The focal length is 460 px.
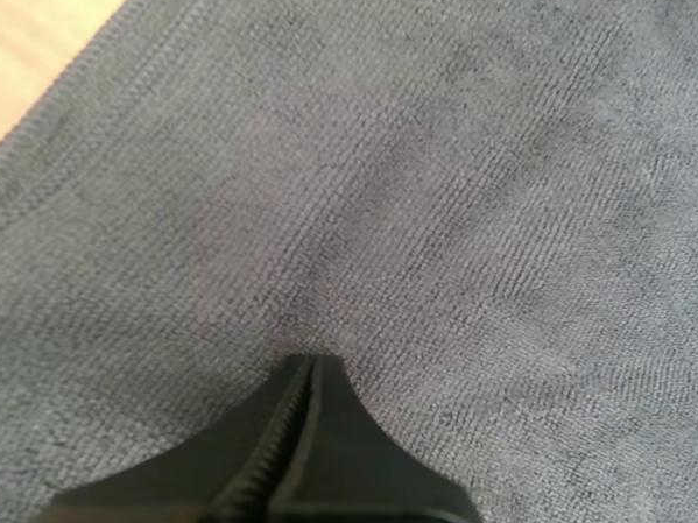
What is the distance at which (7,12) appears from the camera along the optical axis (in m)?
0.106

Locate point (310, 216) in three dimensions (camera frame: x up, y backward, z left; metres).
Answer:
(0.013, -0.130, 0.011)

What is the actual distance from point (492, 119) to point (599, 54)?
0.048 m

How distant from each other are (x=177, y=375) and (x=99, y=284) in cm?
3.1

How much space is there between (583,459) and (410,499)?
122 millimetres

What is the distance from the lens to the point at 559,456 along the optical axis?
0.146m

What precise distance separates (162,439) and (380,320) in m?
0.067

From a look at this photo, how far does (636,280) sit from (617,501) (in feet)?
0.247

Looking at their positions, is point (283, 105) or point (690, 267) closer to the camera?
point (283, 105)

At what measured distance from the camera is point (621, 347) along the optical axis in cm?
15.2

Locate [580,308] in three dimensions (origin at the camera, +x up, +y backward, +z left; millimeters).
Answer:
(-16, -149, -78)

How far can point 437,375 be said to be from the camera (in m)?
0.138

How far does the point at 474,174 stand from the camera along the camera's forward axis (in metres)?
0.142

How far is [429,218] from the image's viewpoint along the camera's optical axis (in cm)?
13.9

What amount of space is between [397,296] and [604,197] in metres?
0.081

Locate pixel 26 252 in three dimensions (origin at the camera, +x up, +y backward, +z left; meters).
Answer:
(0.002, -0.116, 0.081)

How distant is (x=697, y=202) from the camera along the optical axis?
15.8cm

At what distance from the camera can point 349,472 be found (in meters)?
0.068

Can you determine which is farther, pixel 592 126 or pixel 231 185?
pixel 592 126

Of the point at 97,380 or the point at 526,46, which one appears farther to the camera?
the point at 526,46

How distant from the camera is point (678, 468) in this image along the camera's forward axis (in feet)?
0.509
